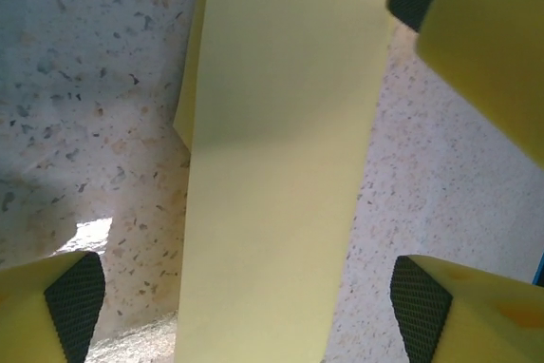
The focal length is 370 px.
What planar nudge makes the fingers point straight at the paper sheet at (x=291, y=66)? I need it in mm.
15 millimeters right / 35 millimeters up
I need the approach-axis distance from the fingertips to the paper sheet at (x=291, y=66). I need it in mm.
about 62 millimeters
